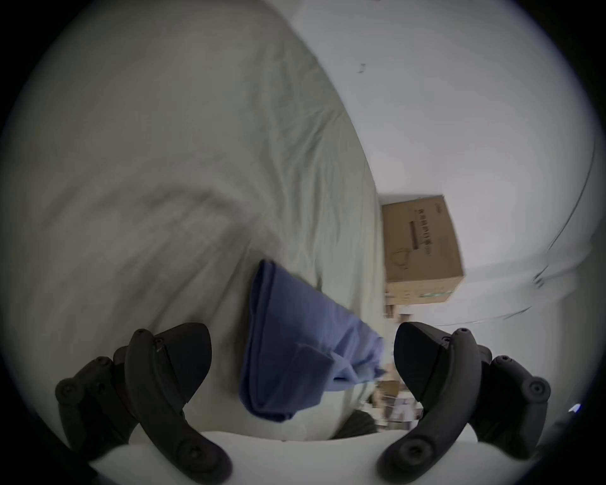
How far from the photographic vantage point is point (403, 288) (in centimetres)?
91.2

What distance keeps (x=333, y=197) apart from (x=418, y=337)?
0.803 ft

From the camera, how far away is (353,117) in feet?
2.422

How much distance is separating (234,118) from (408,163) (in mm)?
1095

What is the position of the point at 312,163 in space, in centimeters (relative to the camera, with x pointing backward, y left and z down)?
(-22.6, -1.3, -10.7)

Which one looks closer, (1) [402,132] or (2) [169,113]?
(2) [169,113]

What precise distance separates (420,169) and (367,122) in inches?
17.83

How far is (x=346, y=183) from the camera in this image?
1.172 ft

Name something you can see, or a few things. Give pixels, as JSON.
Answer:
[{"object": "bed", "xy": [170, 157]}, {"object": "blue shirt", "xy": [294, 344]}]

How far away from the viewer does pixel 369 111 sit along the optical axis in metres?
0.689

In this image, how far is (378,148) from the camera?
0.859 m

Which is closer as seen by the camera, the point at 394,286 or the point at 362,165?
the point at 362,165

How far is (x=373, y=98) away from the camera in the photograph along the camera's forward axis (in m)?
0.624

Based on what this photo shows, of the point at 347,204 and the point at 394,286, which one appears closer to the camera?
the point at 347,204

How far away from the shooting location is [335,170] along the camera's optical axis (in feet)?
1.007

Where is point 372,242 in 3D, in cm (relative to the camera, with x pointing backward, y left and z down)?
(-57.3, -23.1, -0.4)

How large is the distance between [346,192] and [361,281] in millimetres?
197

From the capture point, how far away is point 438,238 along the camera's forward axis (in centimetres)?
91.9
